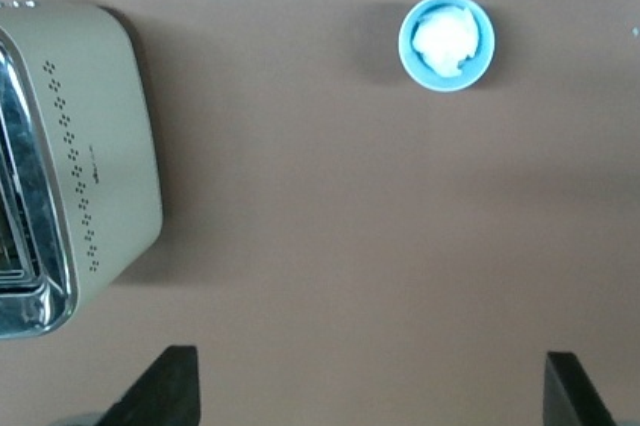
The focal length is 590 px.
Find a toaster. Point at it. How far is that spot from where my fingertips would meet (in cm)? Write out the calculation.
Where the fingertips would meet: pixel (372, 383), depth ~ 16.4 cm
Toaster: pixel (38, 155), depth ~ 41.4 cm
Forward = object depth - fingertip depth = 41.4 - 16.4 = 25.0 cm
Right of the fingertips ~ -25.3 cm
Down from the fingertips ~ -6.6 cm
Straight-line distance = sqrt(forward**2 + right**2 + down**2) = sqrt(25.0**2 + (-25.3)**2 + (-6.6)**2) = 36.2 cm
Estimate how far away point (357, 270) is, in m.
0.619
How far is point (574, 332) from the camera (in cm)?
63.0
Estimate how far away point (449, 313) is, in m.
0.629
